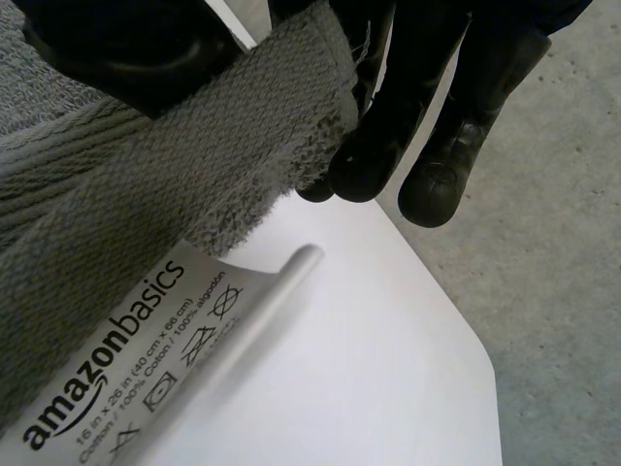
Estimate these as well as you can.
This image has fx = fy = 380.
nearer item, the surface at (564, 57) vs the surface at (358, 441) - The surface at (358, 441).
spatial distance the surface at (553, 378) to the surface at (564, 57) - 434 mm.
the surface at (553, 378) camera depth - 547 mm.
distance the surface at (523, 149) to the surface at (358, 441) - 427 mm.
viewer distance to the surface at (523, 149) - 495 mm.
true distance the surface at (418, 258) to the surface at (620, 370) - 301 mm.
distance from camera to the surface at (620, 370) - 511 mm.
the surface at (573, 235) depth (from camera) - 496 mm.
